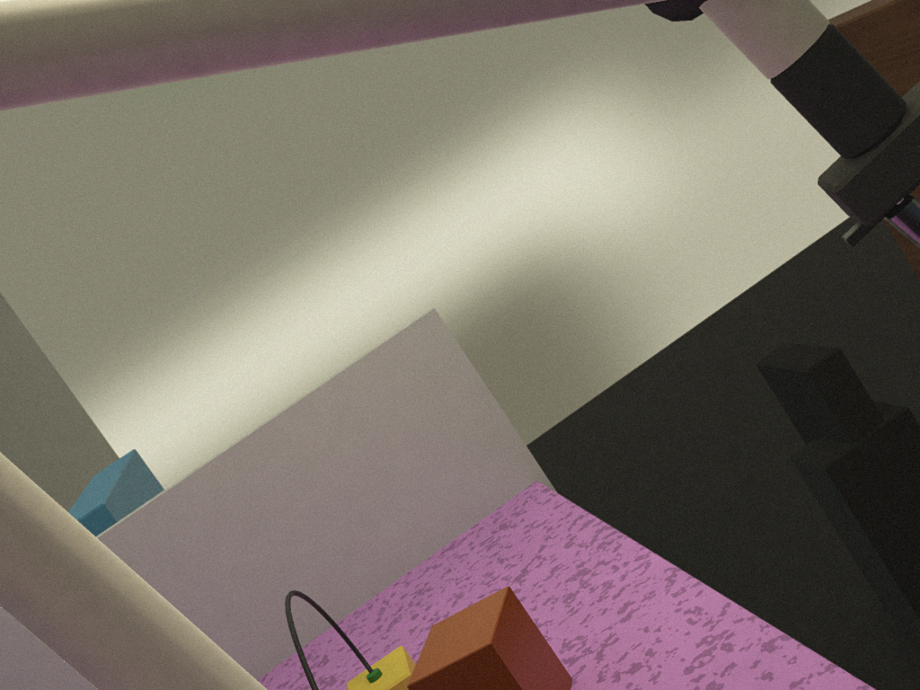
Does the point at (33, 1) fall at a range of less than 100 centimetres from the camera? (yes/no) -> Yes.
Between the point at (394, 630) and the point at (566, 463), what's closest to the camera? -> point at (394, 630)
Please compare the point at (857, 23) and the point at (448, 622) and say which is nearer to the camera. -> point at (448, 622)
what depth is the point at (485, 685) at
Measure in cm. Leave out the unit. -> 78.4
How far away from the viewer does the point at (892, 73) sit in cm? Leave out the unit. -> 194.1
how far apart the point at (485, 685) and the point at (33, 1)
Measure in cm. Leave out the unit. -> 48.8
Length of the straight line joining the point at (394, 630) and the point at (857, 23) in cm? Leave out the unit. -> 127.0
